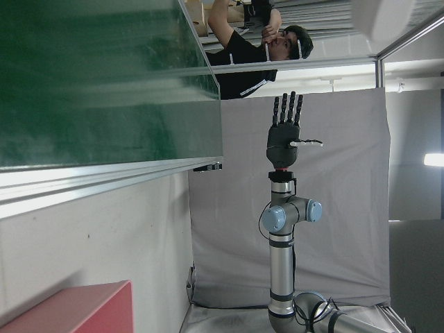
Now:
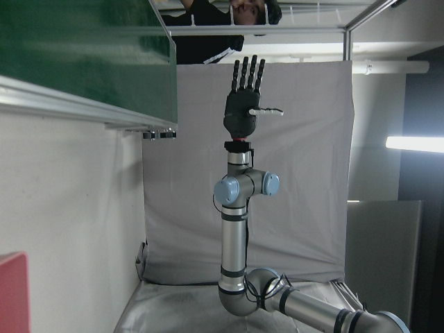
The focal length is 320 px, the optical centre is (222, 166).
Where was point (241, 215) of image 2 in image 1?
[287, 241]
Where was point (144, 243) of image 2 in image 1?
[192, 267]
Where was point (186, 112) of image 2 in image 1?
[228, 143]
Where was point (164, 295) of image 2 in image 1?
[214, 318]
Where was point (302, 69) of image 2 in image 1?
[336, 97]
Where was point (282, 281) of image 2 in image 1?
[330, 305]
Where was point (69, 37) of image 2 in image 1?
[172, 116]
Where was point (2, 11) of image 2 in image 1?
[149, 116]
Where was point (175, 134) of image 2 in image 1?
[221, 166]
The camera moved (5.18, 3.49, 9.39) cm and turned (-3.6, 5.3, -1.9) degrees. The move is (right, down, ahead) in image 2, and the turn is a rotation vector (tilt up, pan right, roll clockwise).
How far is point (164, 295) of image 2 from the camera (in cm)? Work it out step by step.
Match in image 1: (214, 318)
Lens distortion: small
With the camera's turn undone = (214, 318) rotated by (3.6, -5.3, 1.9) degrees = (180, 294)
Disparity in x = 180 - 164 = 16 px
Pixels from centre = 180 - 222 = -42 px
Depth = (focal length × move right - pixels from centre × move ahead) / disparity = (320 × 5.18 - (-42) × 9.39) / 16 = (1657.6 - (-394.38)) / 16 = 2051.98 / 16 = 128.2 cm
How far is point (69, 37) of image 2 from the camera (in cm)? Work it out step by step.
Match in image 1: (172, 116)
Lens distortion: small
With the camera's turn undone = (172, 116) rotated by (3.6, -5.3, 1.9) degrees = (142, 92)
Disparity in x = 142 - 69 = 73 px
Pixels from centre = 142 - 222 = -80 px
Depth = (focal length × move right - pixels from centre × move ahead) / disparity = (320 × 5.18 - (-80) × 9.39) / 73 = (1657.6 - (-751.2)) / 73 = 2408.8 / 73 = 33.0 cm
